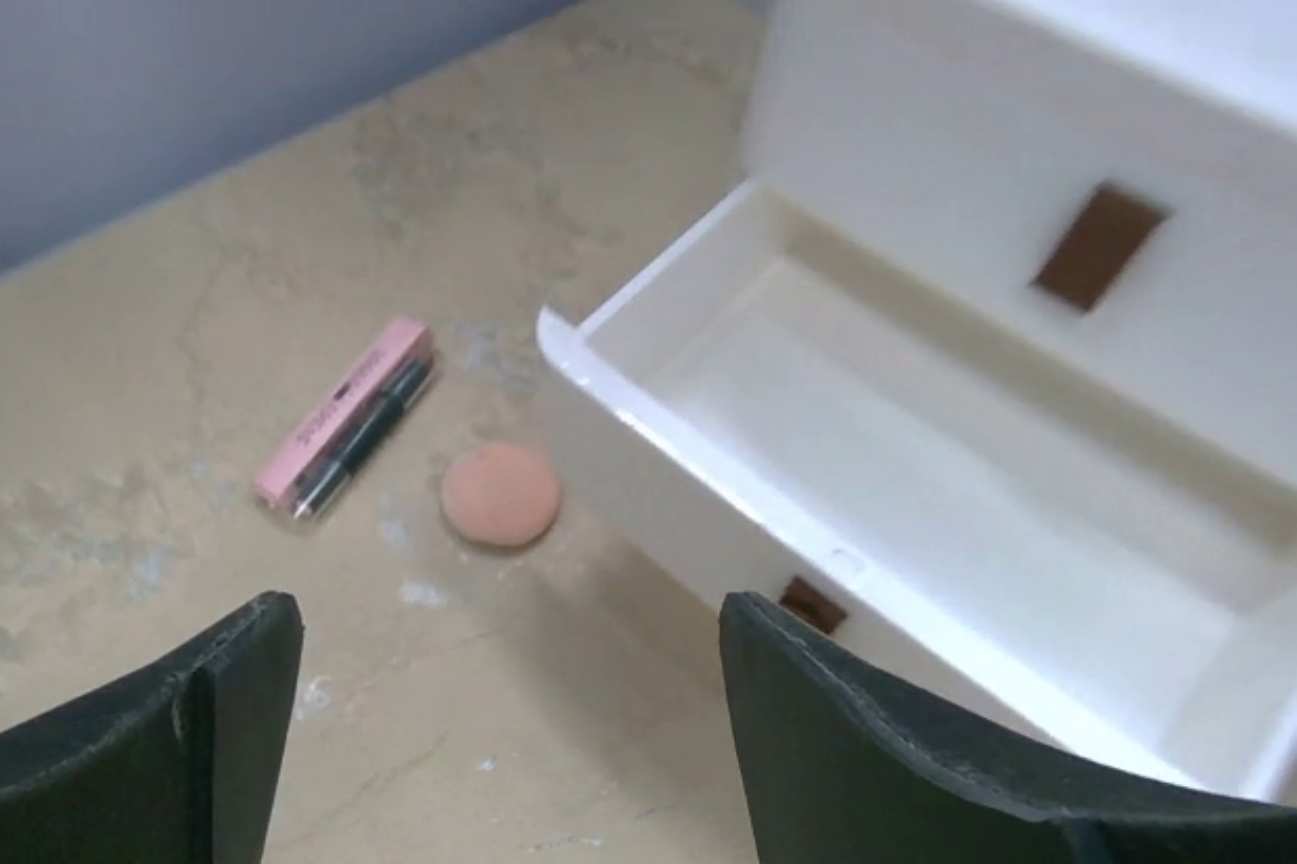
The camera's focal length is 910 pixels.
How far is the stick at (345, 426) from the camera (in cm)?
49.5
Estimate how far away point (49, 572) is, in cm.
44.4
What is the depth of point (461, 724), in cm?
40.1
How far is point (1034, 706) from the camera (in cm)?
24.8
